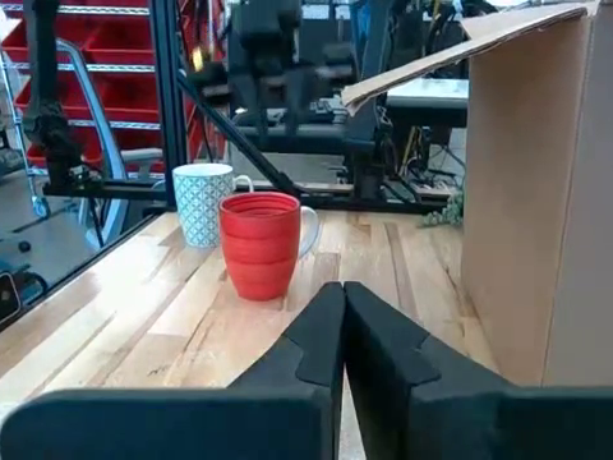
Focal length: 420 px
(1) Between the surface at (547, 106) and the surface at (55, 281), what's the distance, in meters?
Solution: 0.516 meters
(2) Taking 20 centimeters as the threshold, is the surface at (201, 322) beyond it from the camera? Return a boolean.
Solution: True
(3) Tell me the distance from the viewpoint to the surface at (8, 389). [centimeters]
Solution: 32.7 centimeters
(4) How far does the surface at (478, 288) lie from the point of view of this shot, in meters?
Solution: 0.428 meters
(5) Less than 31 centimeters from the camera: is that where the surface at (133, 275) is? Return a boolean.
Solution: False
